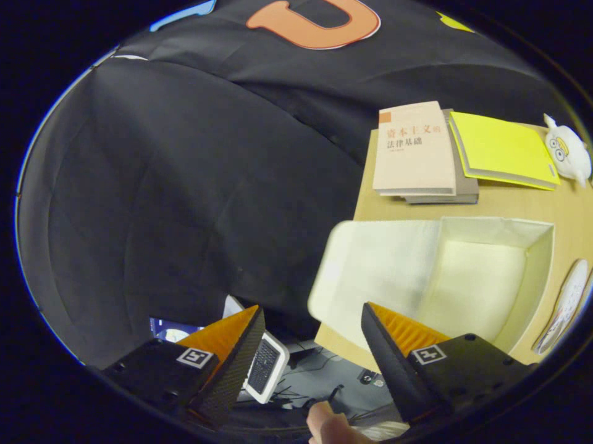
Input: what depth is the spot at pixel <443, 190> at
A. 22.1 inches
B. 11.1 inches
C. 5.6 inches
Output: B.
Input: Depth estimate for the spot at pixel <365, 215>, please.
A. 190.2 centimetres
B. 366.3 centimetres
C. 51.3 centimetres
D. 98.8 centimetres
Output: C.
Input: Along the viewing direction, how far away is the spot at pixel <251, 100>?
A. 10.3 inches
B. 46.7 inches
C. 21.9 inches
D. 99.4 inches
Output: C.
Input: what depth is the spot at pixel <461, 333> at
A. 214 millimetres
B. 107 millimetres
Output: A.
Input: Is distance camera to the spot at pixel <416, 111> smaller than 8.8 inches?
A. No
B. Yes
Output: A.
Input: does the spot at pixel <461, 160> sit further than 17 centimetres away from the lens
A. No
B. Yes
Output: B.
